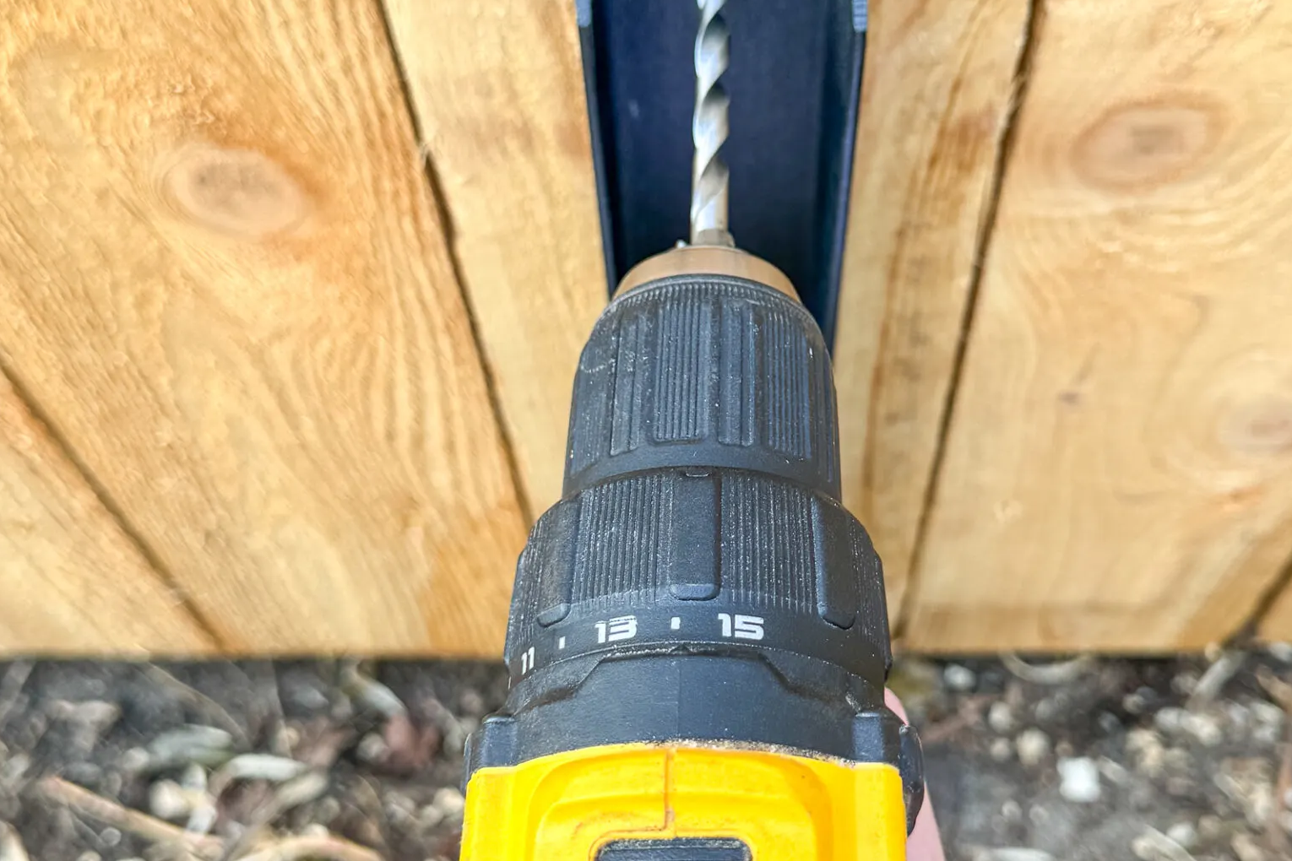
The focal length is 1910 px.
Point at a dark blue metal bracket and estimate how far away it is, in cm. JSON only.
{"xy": [763, 25], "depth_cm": 35.7}
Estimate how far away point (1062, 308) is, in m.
0.418
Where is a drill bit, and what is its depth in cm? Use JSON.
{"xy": [711, 94], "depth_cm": 34.7}
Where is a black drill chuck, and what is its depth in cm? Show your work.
Pixel: (700, 546)
Edge pixels: (696, 741), (705, 274)
Size in the image = sqrt((705 - 696)^2 + (741 - 274)^2) = 467 px
Actual size: about 7.4 cm
Depth = focal length * actual size / size in the image = 1910 * 7.4 / 467 = 30.3 cm
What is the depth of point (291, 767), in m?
0.537
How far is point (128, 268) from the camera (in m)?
0.403
